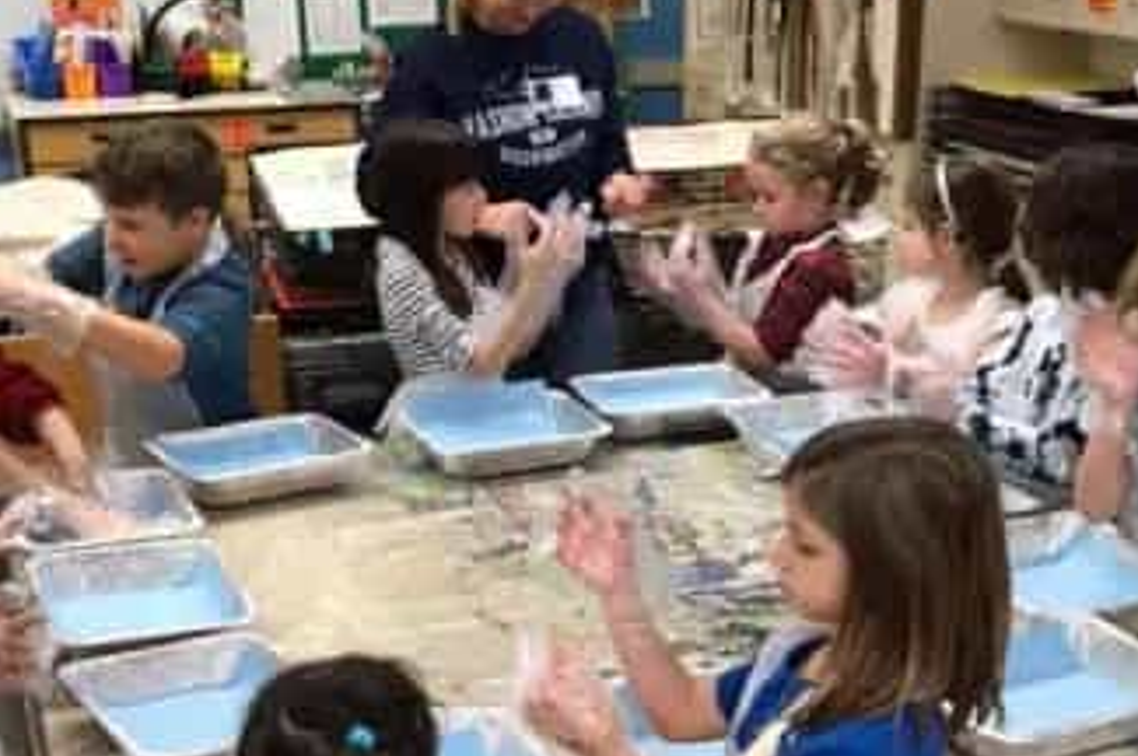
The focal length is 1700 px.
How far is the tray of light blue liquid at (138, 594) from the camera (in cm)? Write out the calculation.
Edge pixels: (38, 607), (233, 574)
True size ≈ 20.9 cm
Size in pixels = √((233 − 38)² + (607 − 574)²) = 198 px
Distance = focal length × true size / size in pixels = 1700 × 20.9 / 198 = 179.4 cm
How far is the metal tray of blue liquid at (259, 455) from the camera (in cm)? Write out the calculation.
Edge pixels: (174, 476), (370, 442)
True size ≈ 24.9 cm
Size in pixels = √((370 − 174)² + (476 − 442)²) = 199 px
Distance = focal length × true size / size in pixels = 1700 × 24.9 / 199 = 212.7 cm
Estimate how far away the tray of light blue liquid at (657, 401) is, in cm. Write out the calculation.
Edge pixels: (585, 405), (768, 389)
True size ≈ 25.5 cm
Size in pixels = √((768 − 585)² + (405 − 389)²) = 184 px
Distance = focal length × true size / size in pixels = 1700 × 25.5 / 184 = 235.6 cm
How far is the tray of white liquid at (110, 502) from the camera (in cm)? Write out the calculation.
Edge pixels: (7, 509), (193, 501)
True size ≈ 21.4 cm
Size in pixels = √((193 − 7)² + (509 − 501)²) = 186 px
Distance = focal length × true size / size in pixels = 1700 × 21.4 / 186 = 195.6 cm
